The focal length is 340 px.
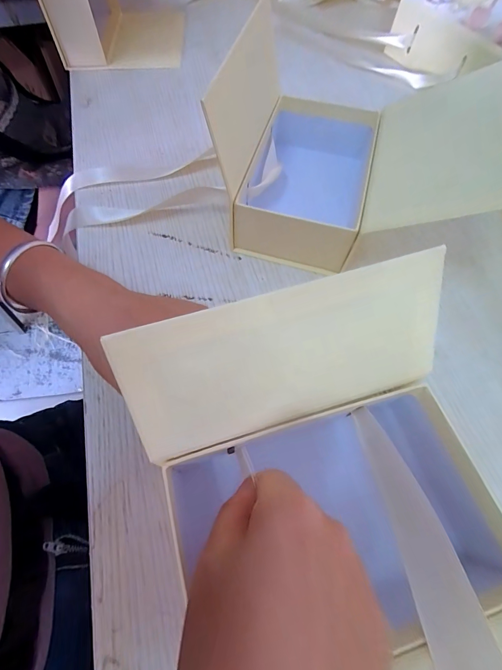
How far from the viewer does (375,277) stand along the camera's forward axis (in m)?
0.160

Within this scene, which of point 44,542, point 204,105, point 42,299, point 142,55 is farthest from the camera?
point 142,55

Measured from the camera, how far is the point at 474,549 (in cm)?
20.5

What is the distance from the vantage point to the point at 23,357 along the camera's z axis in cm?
100.4

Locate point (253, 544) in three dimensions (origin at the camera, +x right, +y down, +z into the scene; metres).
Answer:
(0.000, 0.071, 0.124)

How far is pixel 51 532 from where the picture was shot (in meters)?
0.298

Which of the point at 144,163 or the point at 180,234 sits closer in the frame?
the point at 180,234

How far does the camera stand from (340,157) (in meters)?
0.360

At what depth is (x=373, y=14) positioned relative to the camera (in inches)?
20.70

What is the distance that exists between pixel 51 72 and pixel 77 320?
3.139ft

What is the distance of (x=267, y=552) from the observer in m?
0.121

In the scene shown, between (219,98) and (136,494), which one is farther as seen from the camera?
(136,494)

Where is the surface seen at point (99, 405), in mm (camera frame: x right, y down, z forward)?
(-110, 49, 243)

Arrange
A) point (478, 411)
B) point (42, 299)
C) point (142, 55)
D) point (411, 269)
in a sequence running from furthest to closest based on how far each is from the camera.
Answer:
point (142, 55) → point (478, 411) → point (42, 299) → point (411, 269)

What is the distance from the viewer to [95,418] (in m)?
0.240

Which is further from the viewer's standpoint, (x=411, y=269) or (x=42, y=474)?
(x=42, y=474)

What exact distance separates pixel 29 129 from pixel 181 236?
0.514 meters

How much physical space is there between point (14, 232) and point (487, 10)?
0.523 meters

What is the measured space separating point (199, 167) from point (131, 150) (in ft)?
0.270

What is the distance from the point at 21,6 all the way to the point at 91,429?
83.3cm

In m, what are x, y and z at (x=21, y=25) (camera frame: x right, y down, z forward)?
(-0.472, -0.635, 0.610)

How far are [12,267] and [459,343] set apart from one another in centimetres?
33.6

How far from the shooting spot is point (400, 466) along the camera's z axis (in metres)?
0.200
